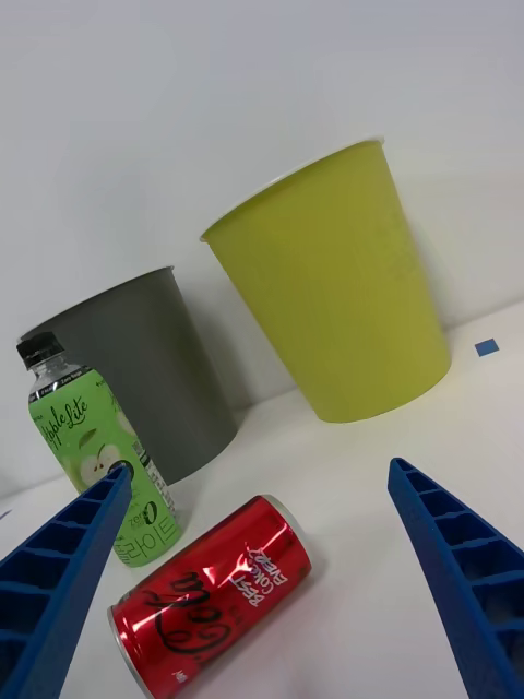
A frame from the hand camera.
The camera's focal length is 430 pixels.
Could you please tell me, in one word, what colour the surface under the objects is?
White
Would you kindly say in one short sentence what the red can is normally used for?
It is normally used to hold a soft drink.
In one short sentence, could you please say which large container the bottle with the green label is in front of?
The bottle is in front of the dark grey container.
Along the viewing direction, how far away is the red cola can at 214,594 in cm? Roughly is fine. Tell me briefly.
The camera is 22 cm from the red cola can at 214,594.
